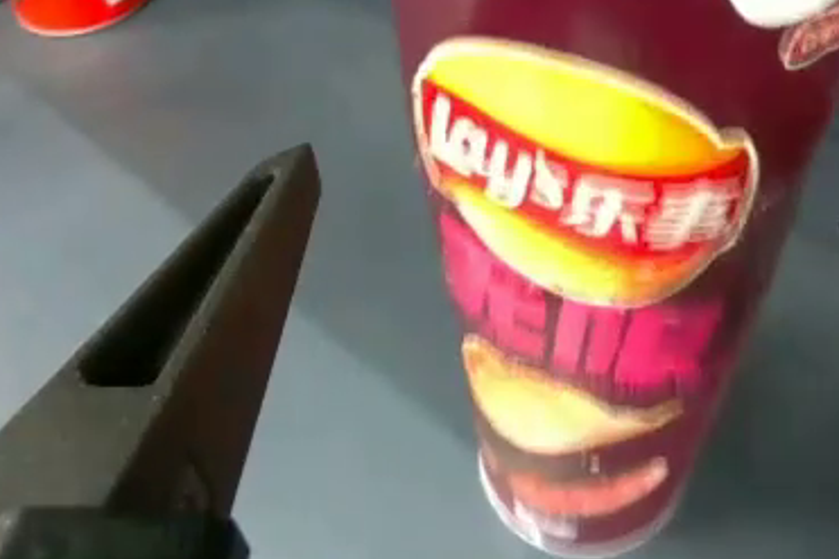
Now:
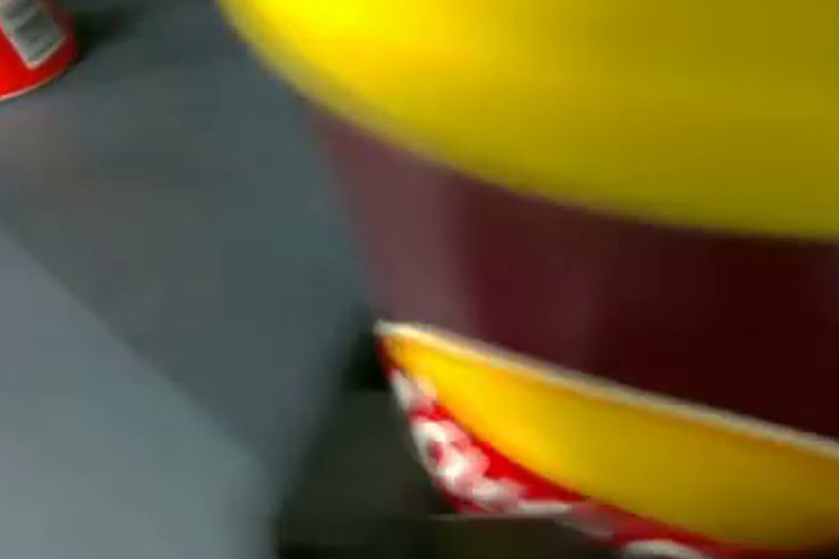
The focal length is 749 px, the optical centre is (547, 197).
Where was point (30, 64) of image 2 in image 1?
[110, 1]
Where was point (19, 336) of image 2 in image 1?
[113, 228]
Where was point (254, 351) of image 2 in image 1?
[318, 248]
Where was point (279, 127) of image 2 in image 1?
[332, 65]
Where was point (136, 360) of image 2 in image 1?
hidden
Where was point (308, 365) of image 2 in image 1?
[366, 260]
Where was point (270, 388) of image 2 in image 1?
[333, 277]
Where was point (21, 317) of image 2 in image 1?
[113, 214]
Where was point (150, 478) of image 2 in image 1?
hidden
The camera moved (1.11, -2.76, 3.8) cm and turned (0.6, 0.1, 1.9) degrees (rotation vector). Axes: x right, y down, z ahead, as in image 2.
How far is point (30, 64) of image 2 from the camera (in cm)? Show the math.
Match in image 1: (110, 1)
Lens distortion: small
Corrected for the turn = (110, 1) rotated by (-0.6, -0.1, -1.9) degrees = (103, 24)
Disparity in x = 103 - 30 = 73 px
Pixels from centre = 103 - 547 = -444 px
Depth = (focal length * move right - pixels from centre * move ahead) / disparity = (749 * 1.11 - (-444) * 3.8) / 73 = (831.39 - (-1687.2)) / 73 = 2518.59 / 73 = 34.5 cm
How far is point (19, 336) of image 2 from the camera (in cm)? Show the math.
Match in image 1: (113, 228)
Lens distortion: small
Corrected for the turn = (113, 228) rotated by (-0.6, -0.1, -1.9) degrees = (112, 250)
Disparity in x = 112 - 19 = 93 px
Pixels from centre = 112 - 547 = -435 px
Depth = (focal length * move right - pixels from centre * move ahead) / disparity = (749 * 1.11 - (-435) * 3.8) / 93 = (831.39 - (-1653)) / 93 = 2484.39 / 93 = 26.7 cm
